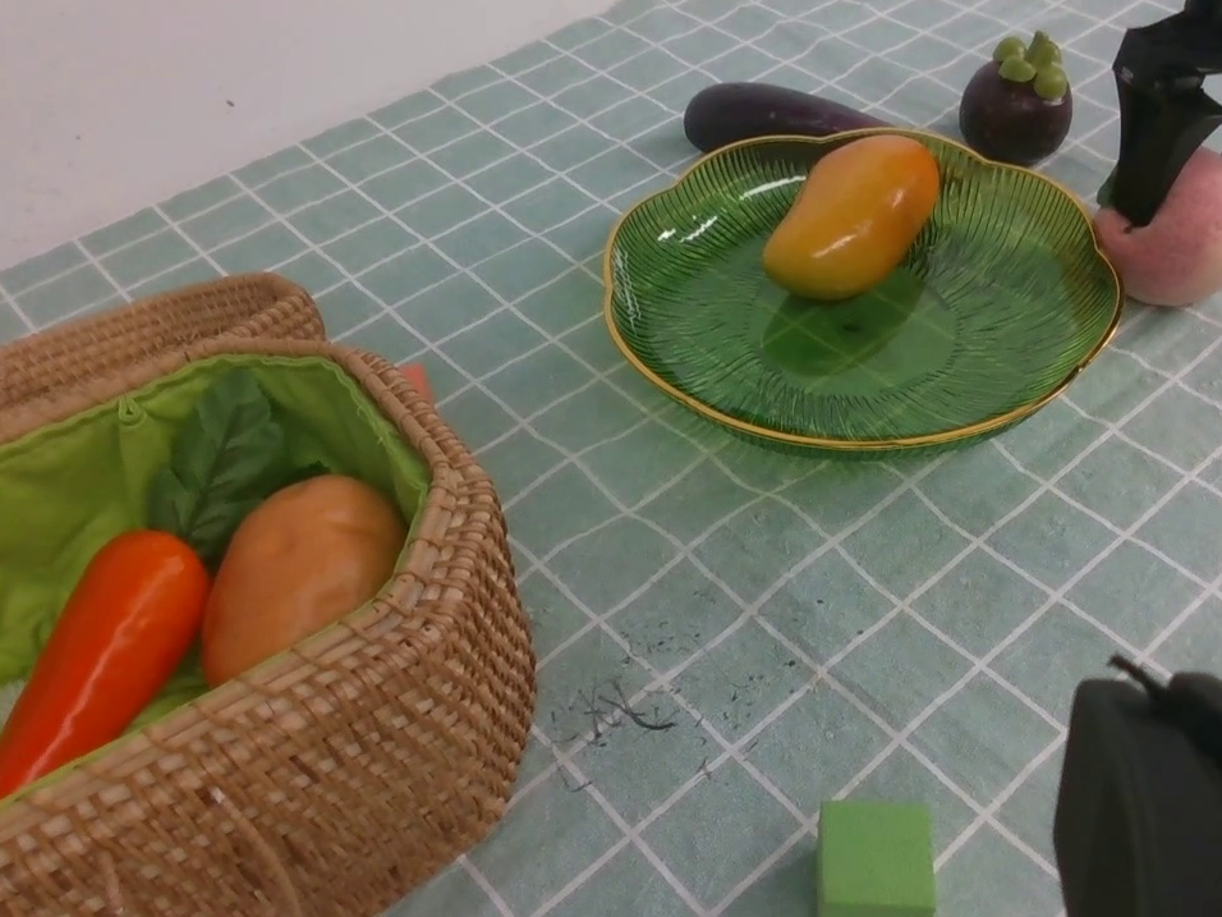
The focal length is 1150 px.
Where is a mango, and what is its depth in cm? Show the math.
Position in the image: (848, 230)
Edge pixels: (807, 297), (904, 135)
Span in pixels = sqrt((904 - 807)^2 + (297 - 135)^2) = 189 px
True span ≈ 9.4 cm
Distance from the camera = focal length * true span / span in pixels = 1150 * 9.4 / 189 = 57.2 cm
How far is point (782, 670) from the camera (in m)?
0.418
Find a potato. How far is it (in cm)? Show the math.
Position in the image: (313, 550)
Edge pixels: (204, 614), (393, 506)
Span in pixels = sqrt((393 - 204)^2 + (614 - 506)^2) = 218 px
True span ≈ 6.5 cm
Distance from the camera = focal length * true span / span in pixels = 1150 * 6.5 / 218 = 34.3 cm
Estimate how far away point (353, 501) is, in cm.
37.2
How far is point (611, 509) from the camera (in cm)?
47.3
